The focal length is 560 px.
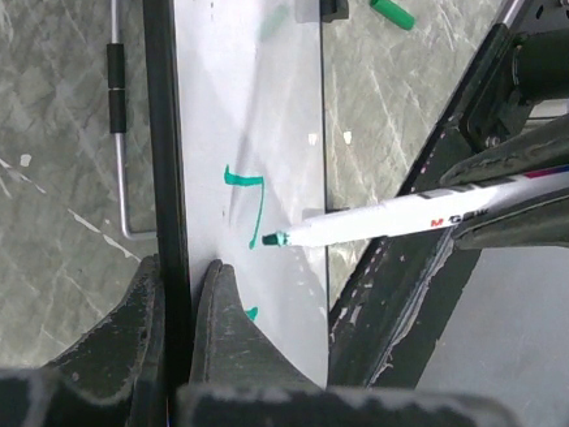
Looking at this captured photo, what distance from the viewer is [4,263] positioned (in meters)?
0.300

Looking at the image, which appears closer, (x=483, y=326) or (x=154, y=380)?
(x=154, y=380)

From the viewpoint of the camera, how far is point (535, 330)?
62.7 centimetres

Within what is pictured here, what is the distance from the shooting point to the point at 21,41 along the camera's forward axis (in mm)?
295

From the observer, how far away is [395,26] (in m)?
0.470

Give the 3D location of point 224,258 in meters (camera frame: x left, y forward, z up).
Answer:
(0.016, 0.146, -0.012)

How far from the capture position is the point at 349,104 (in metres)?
0.447

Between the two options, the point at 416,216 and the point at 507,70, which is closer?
the point at 416,216

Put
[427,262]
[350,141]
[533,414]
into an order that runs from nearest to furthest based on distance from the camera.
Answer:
[350,141] < [427,262] < [533,414]

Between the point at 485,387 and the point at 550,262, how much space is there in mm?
156

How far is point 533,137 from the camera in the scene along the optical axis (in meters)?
0.148

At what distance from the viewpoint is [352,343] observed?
0.465 meters

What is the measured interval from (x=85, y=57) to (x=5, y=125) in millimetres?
61

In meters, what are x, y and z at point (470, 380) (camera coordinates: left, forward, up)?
(-0.177, 0.565, -0.161)

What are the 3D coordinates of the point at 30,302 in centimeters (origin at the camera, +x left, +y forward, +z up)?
(14.7, 31.1, -5.2)

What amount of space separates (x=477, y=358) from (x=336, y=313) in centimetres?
19.4

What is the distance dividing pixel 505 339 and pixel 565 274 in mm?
121

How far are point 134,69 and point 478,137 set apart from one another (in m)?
0.329

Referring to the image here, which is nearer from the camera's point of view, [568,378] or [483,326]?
[483,326]

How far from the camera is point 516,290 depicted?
0.599 m

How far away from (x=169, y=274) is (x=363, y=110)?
360mm

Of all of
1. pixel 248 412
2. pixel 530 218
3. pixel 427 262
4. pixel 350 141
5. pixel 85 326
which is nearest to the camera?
pixel 248 412

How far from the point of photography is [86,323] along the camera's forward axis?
1.090ft
